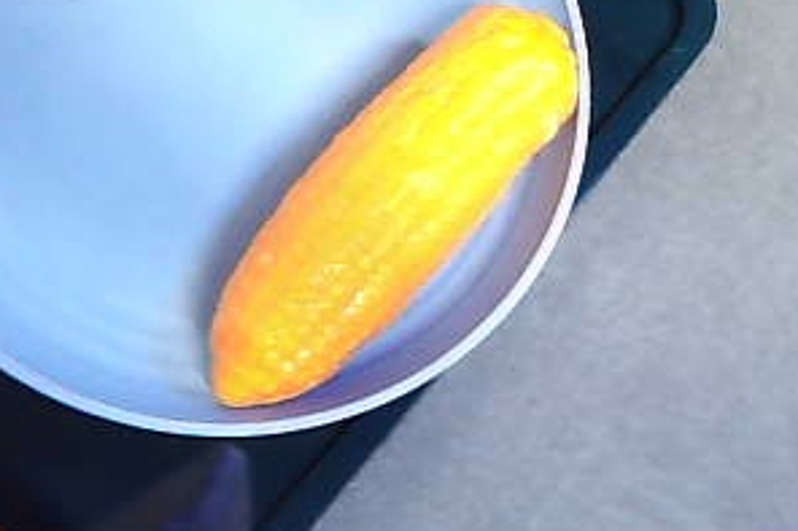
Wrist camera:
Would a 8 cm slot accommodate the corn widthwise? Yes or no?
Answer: Yes.
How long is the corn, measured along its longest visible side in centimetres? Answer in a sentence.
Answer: It comes to about 14.2 cm.
